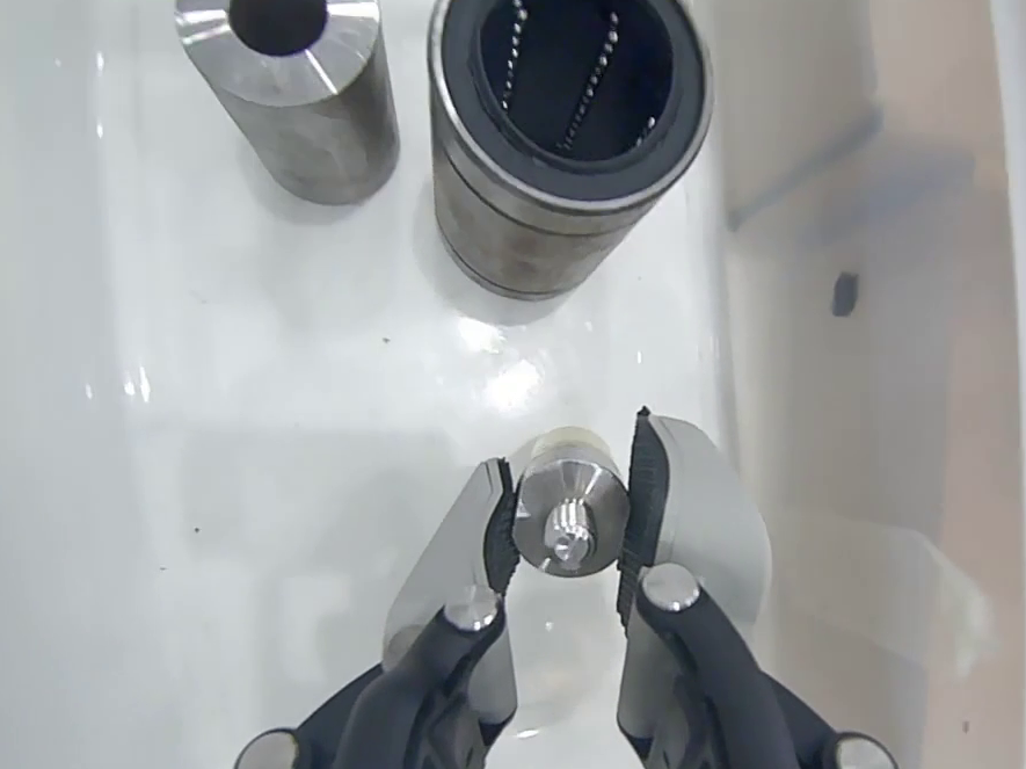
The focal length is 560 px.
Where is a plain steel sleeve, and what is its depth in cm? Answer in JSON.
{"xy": [286, 65], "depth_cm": 10.3}
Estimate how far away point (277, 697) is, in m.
0.156
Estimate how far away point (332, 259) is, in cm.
15.2
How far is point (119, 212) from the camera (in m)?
0.139
